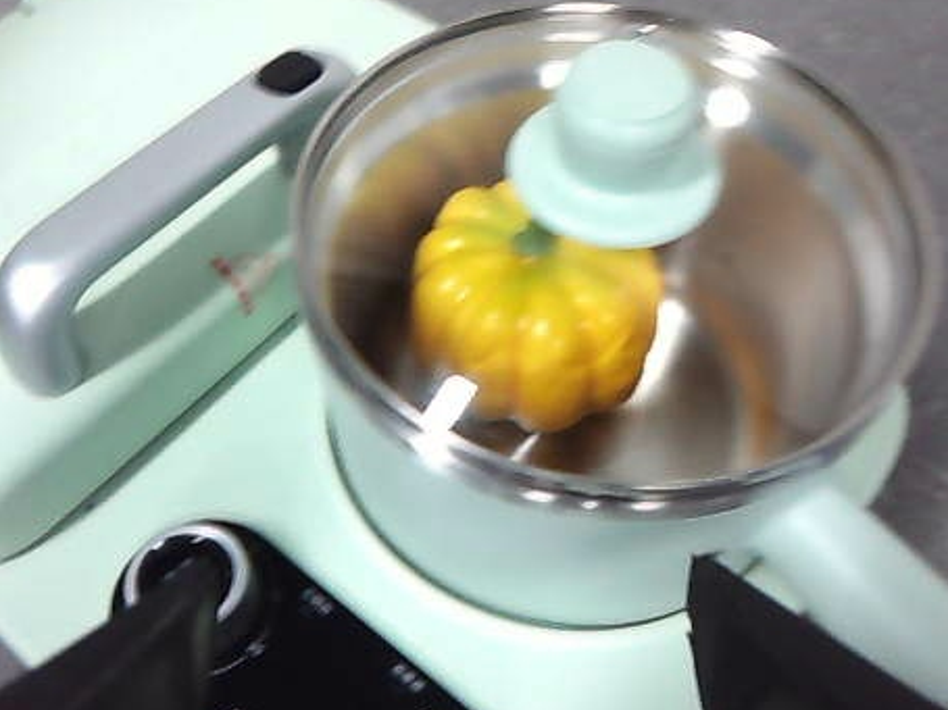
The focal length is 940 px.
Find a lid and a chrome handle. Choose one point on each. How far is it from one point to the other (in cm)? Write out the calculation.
Lid: pixel (619, 267), depth ≈ 27.5 cm
Chrome handle: pixel (130, 213), depth ≈ 26.2 cm
Offset across the image ≈ 13.9 cm
Depth offset = 27.5 - 26.2 = 1.3 cm
Total distance = √(offset across the image² + depth offset²) = √(13.9² + 1.3²) = 14.0 cm
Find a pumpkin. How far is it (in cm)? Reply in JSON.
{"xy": [534, 330], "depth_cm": 26.8}
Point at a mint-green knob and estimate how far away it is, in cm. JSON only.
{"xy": [617, 142], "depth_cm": 19.8}
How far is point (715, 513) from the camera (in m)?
0.202
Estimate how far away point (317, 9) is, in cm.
37.1
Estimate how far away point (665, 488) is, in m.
0.193
